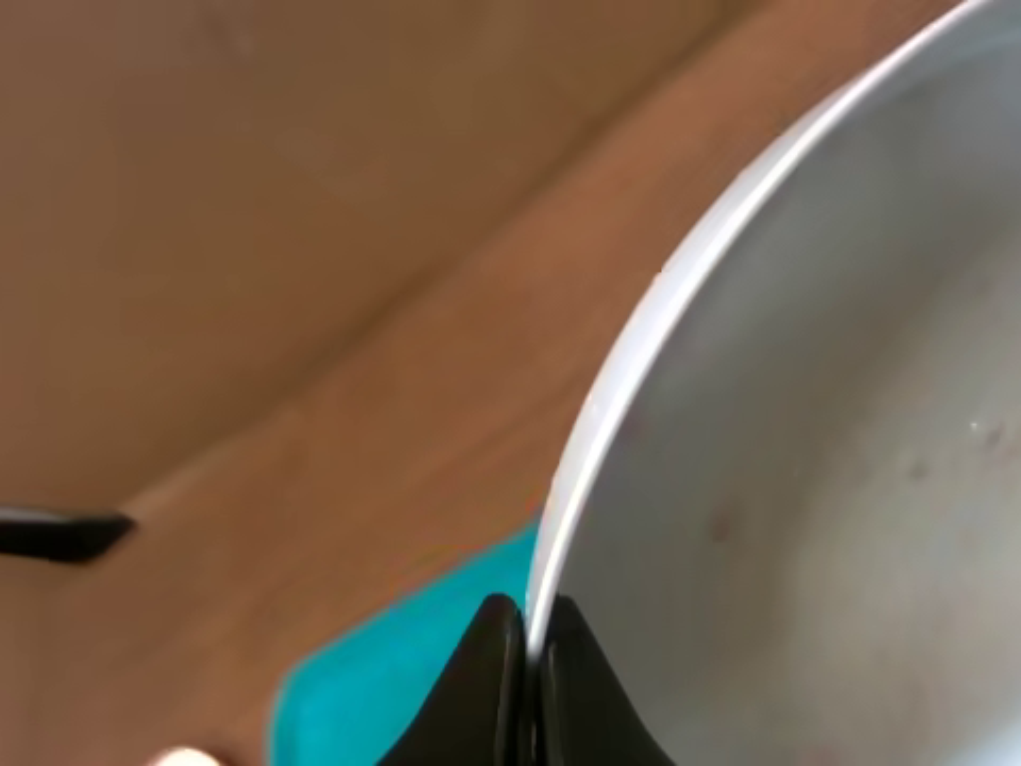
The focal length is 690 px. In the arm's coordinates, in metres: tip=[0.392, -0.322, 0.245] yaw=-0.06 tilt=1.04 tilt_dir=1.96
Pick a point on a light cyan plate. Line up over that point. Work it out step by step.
Light cyan plate: pixel (909, 405)
Spot straight below the gripper: (894, 679)
Offset right in the picture ≈ 0.048 m
Offset up in the picture ≈ 0.039 m
Picture right, in the arm's axes = (cos(yaw), sin(yaw)) = (cos(-0.06), sin(-0.06)) = (0.998, -0.060)
Picture up, in the arm's axes = (-sin(yaw), cos(yaw)) = (0.060, 0.998)
Move = offset right * picture right + offset up * picture up = 0.048 * (0.998, -0.060) + 0.039 * (0.060, 0.998) = (0.050, 0.036) m
Goal = tip + move = (0.392, -0.322) + (0.050, 0.036) = (0.442, -0.286) m
Distance to move = sqrt(0.050^2 + 0.036^2) = 0.062 m
Lined up before moving (within 0.02 m)? 0.062 >= 0.02, so no
